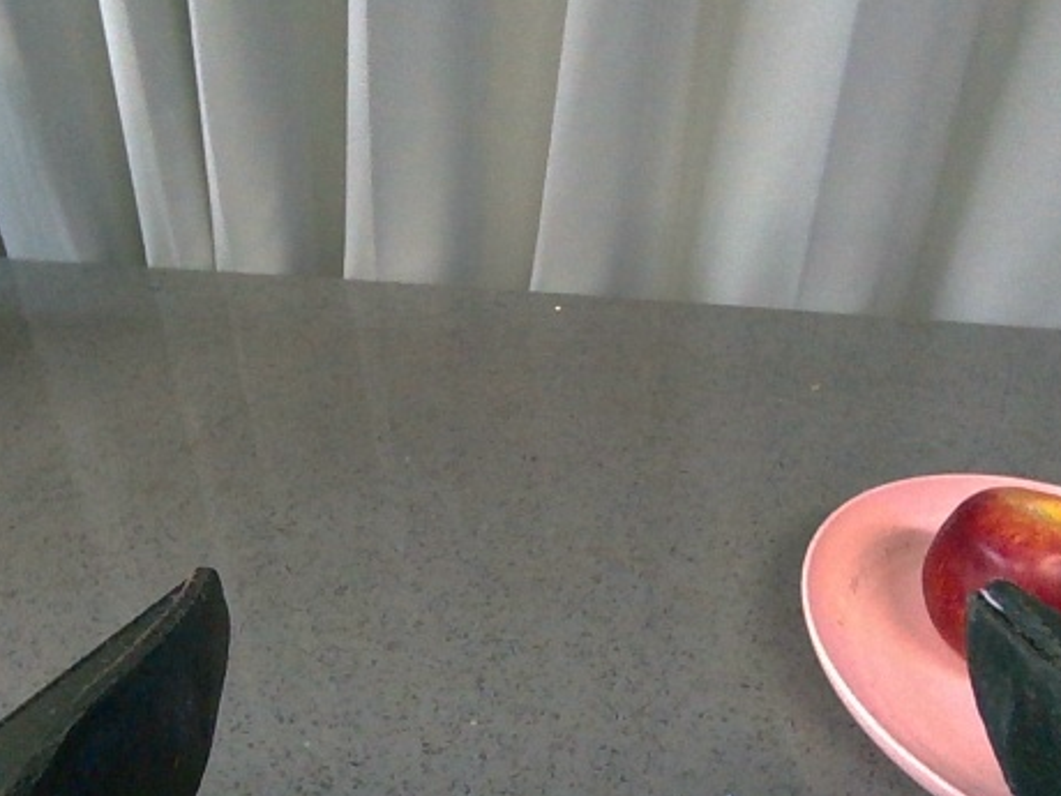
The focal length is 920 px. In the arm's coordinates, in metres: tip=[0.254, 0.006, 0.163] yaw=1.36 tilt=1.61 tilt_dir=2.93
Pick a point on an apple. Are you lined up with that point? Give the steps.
Apple: pixel (1029, 557)
Spot straight below the gripper: below the image
Gap right in the image ≈ 0.212 m
Gap up in the image ≈ 0.226 m
Image right, in the arm's axes = (cos(yaw), sin(yaw)) = (cos(1.36), sin(1.36)) = (0.209, 0.978)
Image up, in the arm's axes = (-sin(yaw), cos(yaw)) = (-0.978, 0.209)
Move = gap right × image right + gap up × image up = 0.212 × (0.209, 0.978) + 0.226 × (-0.978, 0.209) = (-0.177, 0.255) m
Goal = tip + move = (0.254, 0.006) + (-0.177, 0.255) = (0.077, 0.261) m
Distance to move = √((-0.177)² + 0.255²) = 0.310 m
Lined up (within 0.02 m)? 0.310 ≥ 0.02, so no
